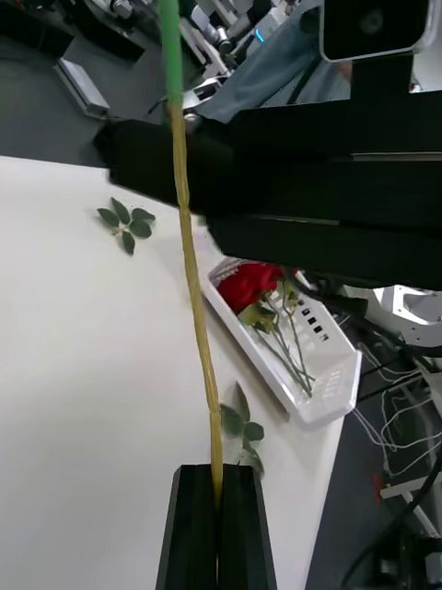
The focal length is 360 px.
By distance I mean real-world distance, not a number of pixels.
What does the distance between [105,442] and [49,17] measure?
2810mm

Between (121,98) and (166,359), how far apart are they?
297.2 centimetres

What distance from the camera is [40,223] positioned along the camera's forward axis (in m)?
0.49

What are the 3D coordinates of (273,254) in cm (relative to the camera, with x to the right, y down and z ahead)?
(2.4, -1.7, 15.6)

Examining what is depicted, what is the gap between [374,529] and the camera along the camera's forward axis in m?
2.24

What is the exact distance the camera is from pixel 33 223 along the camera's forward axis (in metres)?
0.48

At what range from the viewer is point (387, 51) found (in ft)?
0.49

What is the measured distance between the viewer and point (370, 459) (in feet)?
8.95

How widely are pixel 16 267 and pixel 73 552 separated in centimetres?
30.3

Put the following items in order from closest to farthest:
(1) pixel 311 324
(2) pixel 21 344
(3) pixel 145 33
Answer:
(2) pixel 21 344, (1) pixel 311 324, (3) pixel 145 33

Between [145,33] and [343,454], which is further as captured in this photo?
[145,33]

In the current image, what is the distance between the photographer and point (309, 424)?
643mm

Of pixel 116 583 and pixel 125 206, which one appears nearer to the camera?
pixel 116 583

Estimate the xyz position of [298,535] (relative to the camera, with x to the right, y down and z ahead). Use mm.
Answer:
(118, 357, 531)

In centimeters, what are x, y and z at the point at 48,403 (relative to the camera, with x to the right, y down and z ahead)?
(-17.4, 11.0, 36.5)

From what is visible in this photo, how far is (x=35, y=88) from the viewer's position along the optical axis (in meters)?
2.05

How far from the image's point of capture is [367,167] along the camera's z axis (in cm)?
12.9

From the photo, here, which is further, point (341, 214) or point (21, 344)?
point (21, 344)

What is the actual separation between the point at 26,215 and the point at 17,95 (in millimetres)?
1892

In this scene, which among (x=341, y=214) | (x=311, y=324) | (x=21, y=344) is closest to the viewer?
(x=341, y=214)

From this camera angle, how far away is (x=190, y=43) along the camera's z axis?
574.9 centimetres

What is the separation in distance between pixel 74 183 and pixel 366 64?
0.54 m

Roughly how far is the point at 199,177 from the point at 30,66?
2647mm
